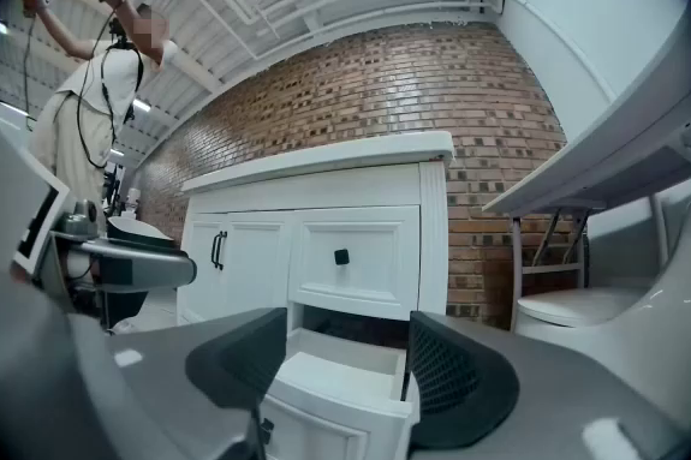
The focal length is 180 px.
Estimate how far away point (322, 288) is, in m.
0.372
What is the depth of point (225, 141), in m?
1.578
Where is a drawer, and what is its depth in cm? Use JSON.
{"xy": [373, 274], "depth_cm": 34.1}
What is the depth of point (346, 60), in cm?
114.2
